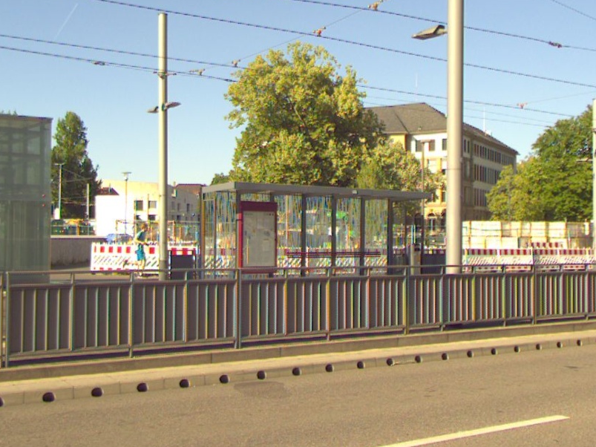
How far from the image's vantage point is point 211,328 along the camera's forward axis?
28.8ft

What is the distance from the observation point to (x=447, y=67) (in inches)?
454

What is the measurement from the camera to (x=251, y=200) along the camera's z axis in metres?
21.6

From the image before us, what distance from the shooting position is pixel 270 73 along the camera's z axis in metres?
73.8

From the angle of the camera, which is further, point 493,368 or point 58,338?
point 493,368

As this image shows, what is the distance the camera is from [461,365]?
9.27m

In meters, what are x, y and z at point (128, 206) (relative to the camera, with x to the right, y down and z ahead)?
(-10.83, -1.08, 45.68)

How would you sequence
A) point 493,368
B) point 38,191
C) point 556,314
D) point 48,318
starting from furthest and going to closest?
point 38,191 > point 556,314 > point 493,368 > point 48,318

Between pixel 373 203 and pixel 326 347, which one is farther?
pixel 373 203

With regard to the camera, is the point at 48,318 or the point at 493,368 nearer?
the point at 48,318

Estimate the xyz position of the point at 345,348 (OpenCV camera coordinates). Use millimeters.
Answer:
(598, 1560, 9607)

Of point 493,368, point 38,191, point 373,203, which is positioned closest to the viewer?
point 493,368

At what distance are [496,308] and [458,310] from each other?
80cm

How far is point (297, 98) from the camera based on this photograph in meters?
74.1

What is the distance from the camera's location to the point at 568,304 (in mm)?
13044

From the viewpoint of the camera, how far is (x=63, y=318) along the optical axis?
7.72 metres

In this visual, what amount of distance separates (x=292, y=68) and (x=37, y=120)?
198 ft

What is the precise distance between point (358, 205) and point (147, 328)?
1656cm

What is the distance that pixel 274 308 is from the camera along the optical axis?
937 cm

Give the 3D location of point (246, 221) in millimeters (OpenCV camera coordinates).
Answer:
(-1570, -48, 21577)

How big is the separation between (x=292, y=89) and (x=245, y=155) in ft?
28.8

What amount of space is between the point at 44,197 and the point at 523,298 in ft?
39.8

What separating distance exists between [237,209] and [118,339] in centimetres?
1333
